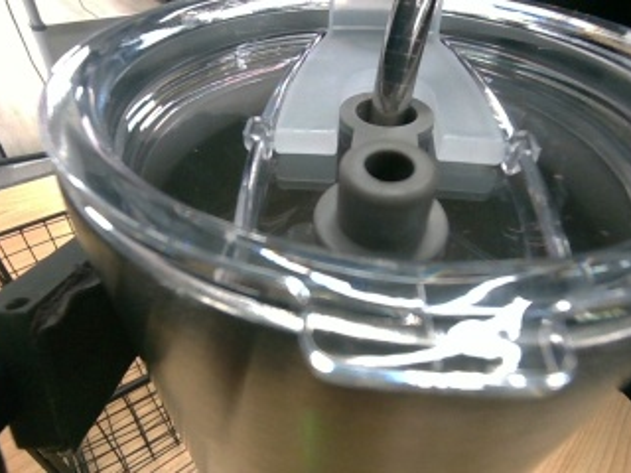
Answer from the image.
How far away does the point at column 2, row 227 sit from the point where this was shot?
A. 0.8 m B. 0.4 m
B.

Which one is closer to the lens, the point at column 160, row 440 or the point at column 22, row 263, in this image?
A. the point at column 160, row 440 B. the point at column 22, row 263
A.

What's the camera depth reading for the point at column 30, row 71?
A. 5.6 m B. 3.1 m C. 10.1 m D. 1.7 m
D.

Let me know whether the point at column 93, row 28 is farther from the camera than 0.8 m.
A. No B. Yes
B.

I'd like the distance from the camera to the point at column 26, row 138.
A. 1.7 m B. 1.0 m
A.

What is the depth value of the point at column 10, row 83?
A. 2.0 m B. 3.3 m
A.

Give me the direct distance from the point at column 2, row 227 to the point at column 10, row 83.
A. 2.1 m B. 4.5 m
A.

